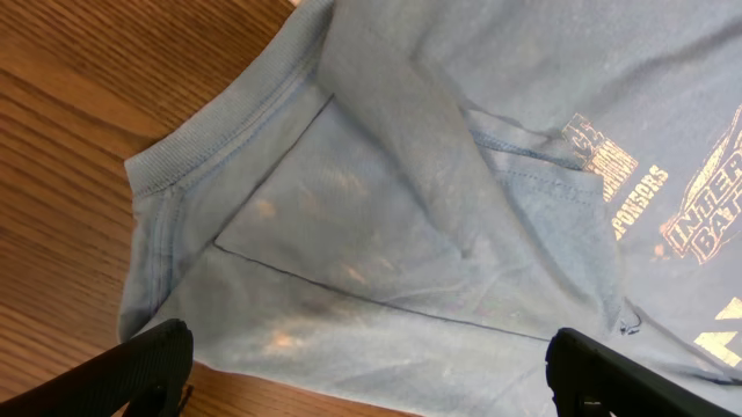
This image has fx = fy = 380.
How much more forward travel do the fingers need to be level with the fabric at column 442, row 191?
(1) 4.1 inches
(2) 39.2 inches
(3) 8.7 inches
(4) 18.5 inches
1
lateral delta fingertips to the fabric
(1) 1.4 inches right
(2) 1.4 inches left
1
